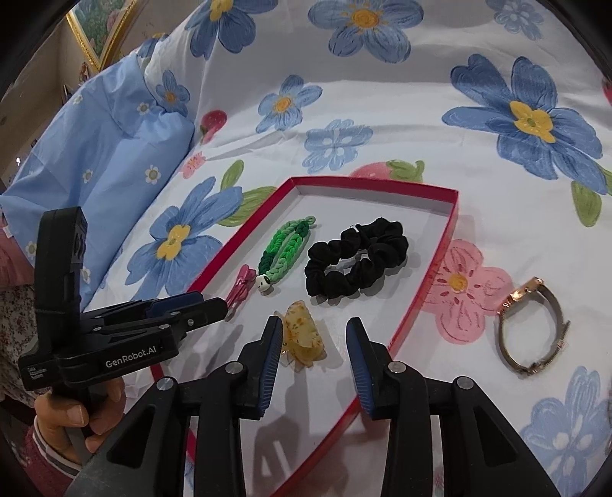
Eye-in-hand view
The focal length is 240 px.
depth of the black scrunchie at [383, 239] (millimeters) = 174
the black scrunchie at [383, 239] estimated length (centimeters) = 8.4
